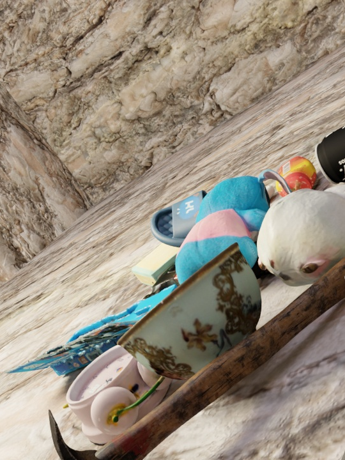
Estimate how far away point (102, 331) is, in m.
0.854
